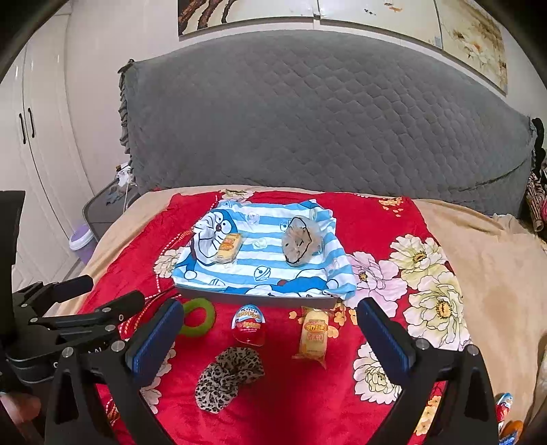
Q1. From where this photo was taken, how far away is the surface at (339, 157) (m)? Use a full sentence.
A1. The estimated depth of the surface at (339, 157) from the camera is 0.646 metres.

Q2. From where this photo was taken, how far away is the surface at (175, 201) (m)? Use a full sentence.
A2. The estimated depth of the surface at (175, 201) from the camera is 0.651 metres.

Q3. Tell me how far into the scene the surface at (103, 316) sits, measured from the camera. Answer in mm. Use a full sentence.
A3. The distance between the lens and the surface at (103, 316) is 96 millimetres.

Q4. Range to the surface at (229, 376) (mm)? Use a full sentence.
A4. The distance from the camera to the surface at (229, 376) is 236 millimetres.

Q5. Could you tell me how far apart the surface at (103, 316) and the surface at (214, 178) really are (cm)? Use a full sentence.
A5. The distance separating the surface at (103, 316) and the surface at (214, 178) is roughly 70.9 centimetres.

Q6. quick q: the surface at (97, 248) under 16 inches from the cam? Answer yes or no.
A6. No.

